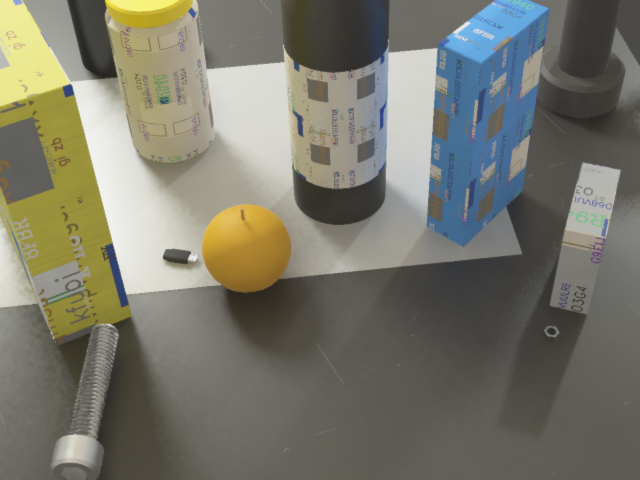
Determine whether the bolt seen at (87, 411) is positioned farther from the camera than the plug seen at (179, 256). No.
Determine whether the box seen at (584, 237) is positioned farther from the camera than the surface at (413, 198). No.
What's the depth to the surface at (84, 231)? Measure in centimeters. 67.5 cm.
